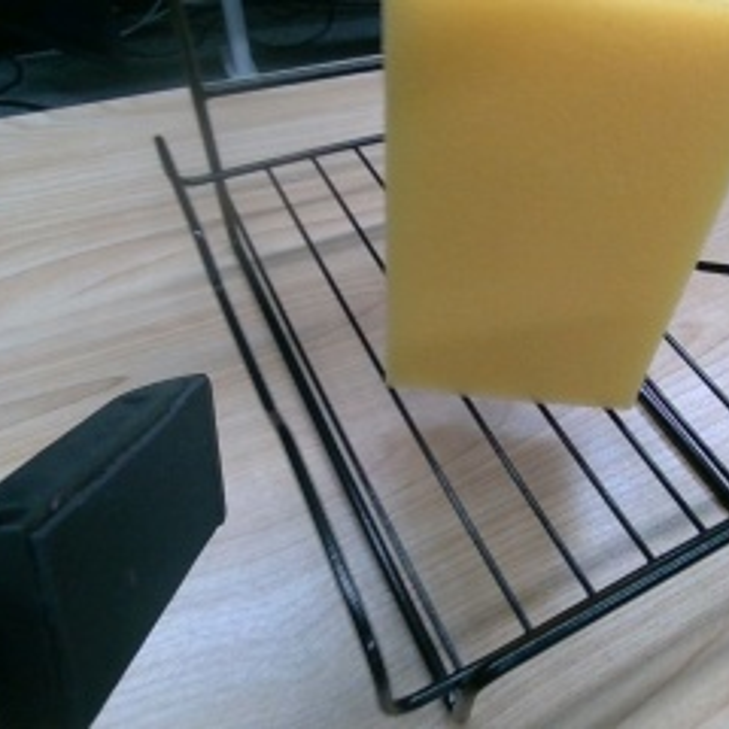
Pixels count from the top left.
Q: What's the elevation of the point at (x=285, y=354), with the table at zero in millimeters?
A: 0
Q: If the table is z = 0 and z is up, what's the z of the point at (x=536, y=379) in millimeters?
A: 49
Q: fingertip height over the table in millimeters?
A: 94
